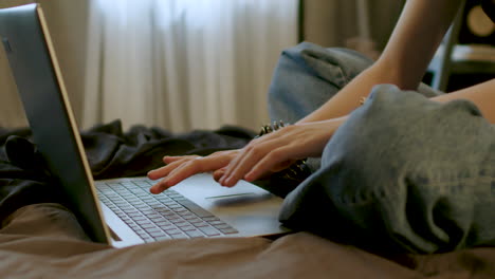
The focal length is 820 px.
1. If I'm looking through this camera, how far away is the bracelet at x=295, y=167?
I'd estimate 1027 mm.
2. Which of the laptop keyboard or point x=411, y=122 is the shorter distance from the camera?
point x=411, y=122
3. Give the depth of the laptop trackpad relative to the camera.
1007 mm.
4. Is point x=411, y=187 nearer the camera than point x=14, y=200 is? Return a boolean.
true
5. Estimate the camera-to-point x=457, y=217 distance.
That's 797 mm.
